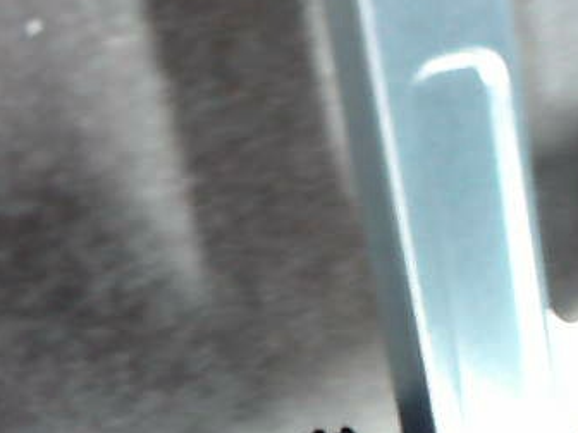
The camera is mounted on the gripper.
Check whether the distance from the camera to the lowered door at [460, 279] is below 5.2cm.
no
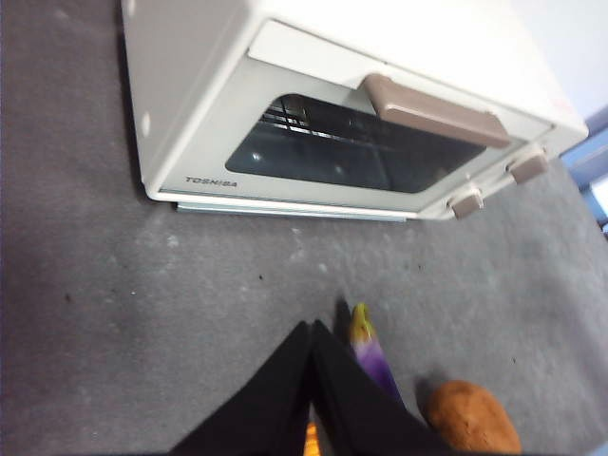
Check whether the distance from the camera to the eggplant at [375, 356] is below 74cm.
yes
